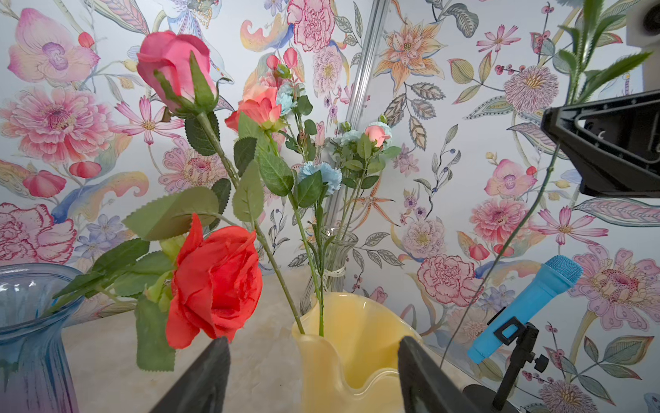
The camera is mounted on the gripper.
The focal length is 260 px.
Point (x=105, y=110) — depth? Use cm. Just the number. 39.6
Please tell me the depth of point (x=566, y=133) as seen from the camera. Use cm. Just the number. 19.0
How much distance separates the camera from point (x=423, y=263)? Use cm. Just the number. 76.7
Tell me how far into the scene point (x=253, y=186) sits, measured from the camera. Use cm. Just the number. 20.6
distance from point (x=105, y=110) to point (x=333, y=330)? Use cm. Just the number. 47.2
